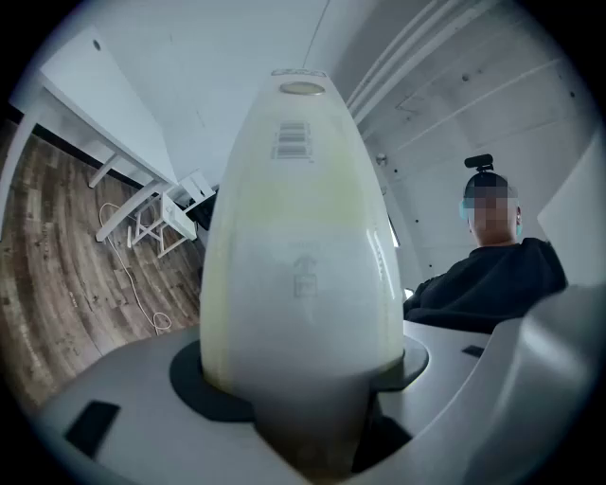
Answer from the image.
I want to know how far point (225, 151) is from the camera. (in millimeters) 1586 millimeters.
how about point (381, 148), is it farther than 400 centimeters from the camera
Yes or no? No.
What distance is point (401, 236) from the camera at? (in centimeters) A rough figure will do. That's 259 centimeters.
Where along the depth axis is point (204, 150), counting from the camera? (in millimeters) About 1353 millimeters from the camera.
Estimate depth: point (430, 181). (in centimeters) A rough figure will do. It's about 179 centimeters away.
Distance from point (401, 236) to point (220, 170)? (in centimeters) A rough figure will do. About 350 centimeters apart.
